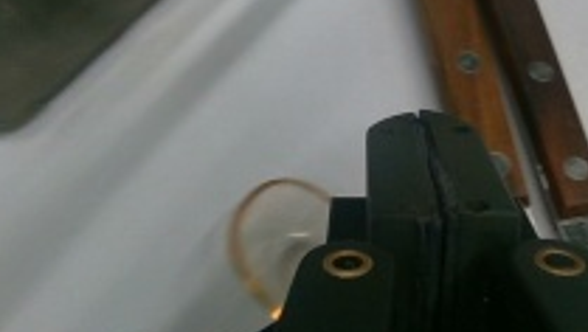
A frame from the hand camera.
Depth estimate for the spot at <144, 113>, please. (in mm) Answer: 157 mm
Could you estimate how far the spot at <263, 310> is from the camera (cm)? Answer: 13.6 cm
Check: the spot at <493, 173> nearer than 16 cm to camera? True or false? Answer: true
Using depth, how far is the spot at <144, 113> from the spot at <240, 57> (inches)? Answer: 1.1 in
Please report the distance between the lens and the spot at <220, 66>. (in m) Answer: 0.162 m
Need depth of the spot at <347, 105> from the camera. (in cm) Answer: 15.6 cm
